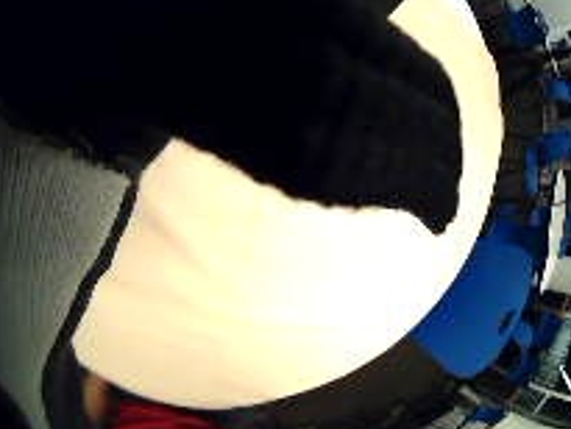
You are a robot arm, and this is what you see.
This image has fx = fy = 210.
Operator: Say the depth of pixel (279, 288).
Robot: That's 222 mm.
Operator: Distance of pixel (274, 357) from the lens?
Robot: It's roughly 237 mm from the lens.
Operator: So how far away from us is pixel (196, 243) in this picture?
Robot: Around 191 mm.
